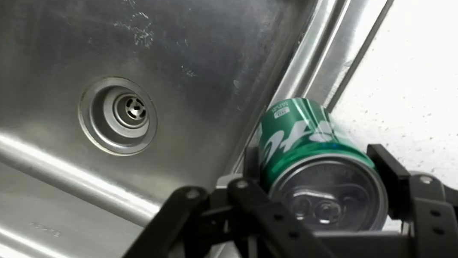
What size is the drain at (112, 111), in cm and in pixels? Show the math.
True span: about 11.1 cm
Edges: (89, 88), (147, 145)
Apparent span = sqrt((147 - 89)^2 + (145 - 88)^2) = 81 px
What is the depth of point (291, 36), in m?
0.331
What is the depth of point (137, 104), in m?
0.485
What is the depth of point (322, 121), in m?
0.165
